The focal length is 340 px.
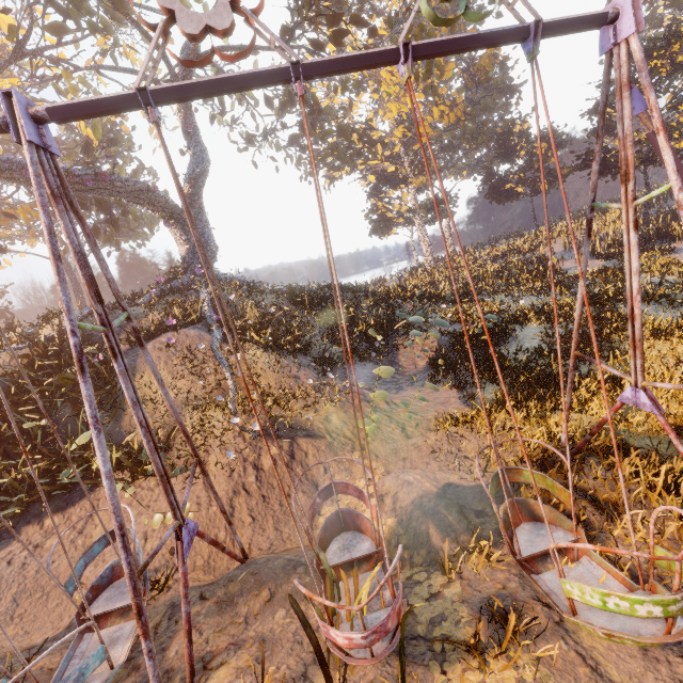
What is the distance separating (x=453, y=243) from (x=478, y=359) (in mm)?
38218

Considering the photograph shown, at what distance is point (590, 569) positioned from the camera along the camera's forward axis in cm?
416

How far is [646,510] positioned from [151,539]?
866cm

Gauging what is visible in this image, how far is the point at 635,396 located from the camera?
4.55 metres

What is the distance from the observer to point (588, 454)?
19.9 ft

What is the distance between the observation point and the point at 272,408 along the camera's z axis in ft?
30.3

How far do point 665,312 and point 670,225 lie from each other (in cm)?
1828

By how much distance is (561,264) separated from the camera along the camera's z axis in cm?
2378

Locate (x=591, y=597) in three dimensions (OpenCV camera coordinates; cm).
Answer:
(225, 230, 307)

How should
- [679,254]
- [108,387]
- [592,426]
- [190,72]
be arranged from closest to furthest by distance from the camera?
[592,426]
[108,387]
[190,72]
[679,254]

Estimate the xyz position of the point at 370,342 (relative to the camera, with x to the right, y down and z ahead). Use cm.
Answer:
(126, 2, 1472)

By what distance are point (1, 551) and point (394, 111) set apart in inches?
1309

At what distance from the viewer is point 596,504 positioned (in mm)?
5008

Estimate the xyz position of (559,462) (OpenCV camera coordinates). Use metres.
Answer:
(3.56, 1.97, 5.57)

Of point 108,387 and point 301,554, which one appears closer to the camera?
point 301,554

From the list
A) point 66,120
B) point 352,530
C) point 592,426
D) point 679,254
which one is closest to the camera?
point 66,120

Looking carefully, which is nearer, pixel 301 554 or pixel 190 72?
pixel 301 554

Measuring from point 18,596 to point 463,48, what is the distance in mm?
11240

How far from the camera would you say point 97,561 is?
22.7 feet

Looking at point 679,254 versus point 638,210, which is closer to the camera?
point 679,254

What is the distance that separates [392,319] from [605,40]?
12871 mm

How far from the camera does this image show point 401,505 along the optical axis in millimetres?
6258

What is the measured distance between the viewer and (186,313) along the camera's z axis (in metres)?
14.1
